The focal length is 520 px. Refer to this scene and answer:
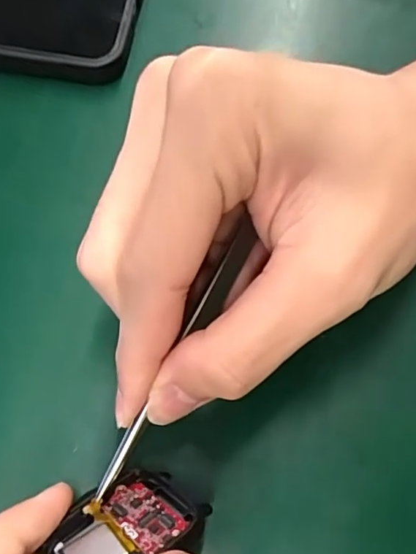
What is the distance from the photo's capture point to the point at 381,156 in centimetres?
14.2

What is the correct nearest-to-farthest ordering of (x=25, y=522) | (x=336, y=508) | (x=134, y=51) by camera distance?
(x=25, y=522), (x=336, y=508), (x=134, y=51)

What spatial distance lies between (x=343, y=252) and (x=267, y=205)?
0.024 meters

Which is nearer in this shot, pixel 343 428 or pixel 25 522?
pixel 25 522

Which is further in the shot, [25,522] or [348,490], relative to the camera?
[348,490]

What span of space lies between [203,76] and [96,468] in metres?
0.118

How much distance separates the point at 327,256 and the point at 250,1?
7.14 inches

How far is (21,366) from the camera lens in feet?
0.598

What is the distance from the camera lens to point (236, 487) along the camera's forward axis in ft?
0.538

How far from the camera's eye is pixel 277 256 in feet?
0.464

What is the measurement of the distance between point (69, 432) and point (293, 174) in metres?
0.109

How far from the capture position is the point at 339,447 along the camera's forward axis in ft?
0.560

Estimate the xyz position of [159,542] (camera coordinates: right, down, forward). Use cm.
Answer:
(-1.4, 7.5, 13.4)

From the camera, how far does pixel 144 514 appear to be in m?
0.144

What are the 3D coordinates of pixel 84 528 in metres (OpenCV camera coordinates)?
(-0.038, 0.077, 0.145)

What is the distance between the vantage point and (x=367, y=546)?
15.7 cm

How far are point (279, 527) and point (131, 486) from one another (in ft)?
0.165

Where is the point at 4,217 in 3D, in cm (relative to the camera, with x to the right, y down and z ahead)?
(-8.1, -2.1, 20.9)

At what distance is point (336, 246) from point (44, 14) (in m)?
0.184

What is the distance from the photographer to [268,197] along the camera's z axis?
14.2cm

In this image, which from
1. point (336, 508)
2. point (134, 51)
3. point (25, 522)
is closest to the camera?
point (25, 522)

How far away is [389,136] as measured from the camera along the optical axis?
0.143 meters
